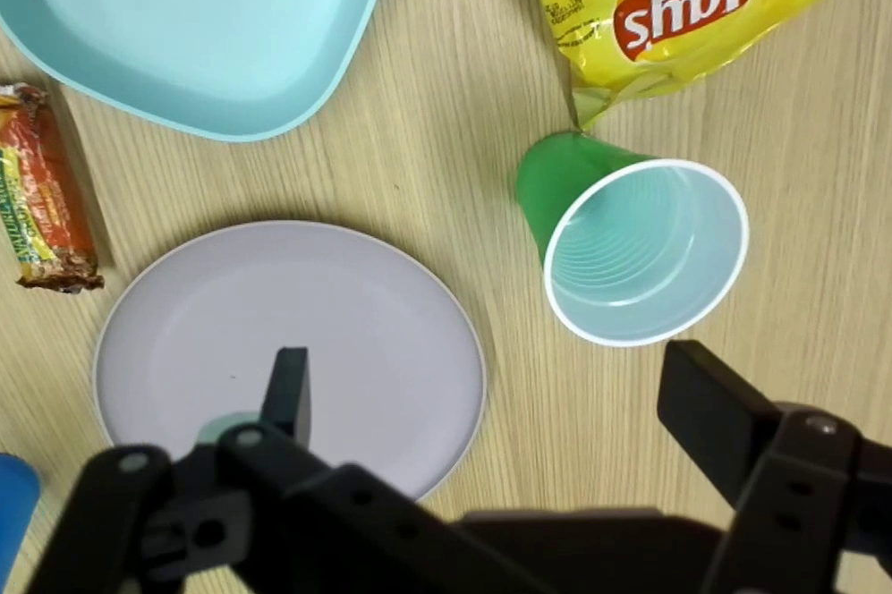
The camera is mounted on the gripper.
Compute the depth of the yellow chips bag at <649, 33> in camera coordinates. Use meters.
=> 0.334
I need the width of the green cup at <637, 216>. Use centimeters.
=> 10.0
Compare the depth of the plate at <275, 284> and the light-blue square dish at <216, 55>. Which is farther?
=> plate
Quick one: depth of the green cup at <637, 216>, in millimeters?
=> 367
